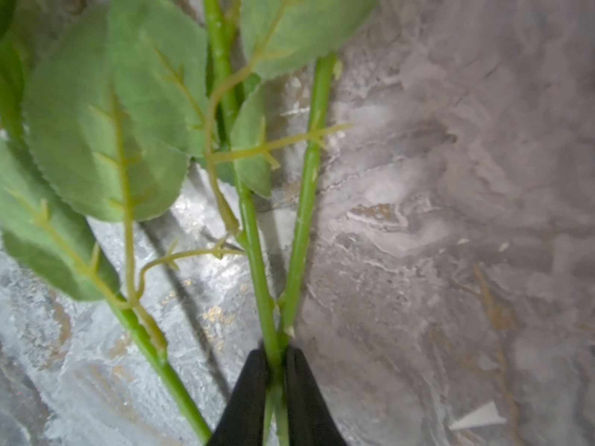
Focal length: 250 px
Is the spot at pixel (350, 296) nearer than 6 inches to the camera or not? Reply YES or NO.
YES.

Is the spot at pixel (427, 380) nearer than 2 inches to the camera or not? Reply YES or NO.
NO.

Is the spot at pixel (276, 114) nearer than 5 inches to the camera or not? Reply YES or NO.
YES.

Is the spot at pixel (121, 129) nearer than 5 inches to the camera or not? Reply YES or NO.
YES.

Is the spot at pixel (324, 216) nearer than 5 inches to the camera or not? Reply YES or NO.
YES.

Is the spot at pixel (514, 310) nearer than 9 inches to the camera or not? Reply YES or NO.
YES.

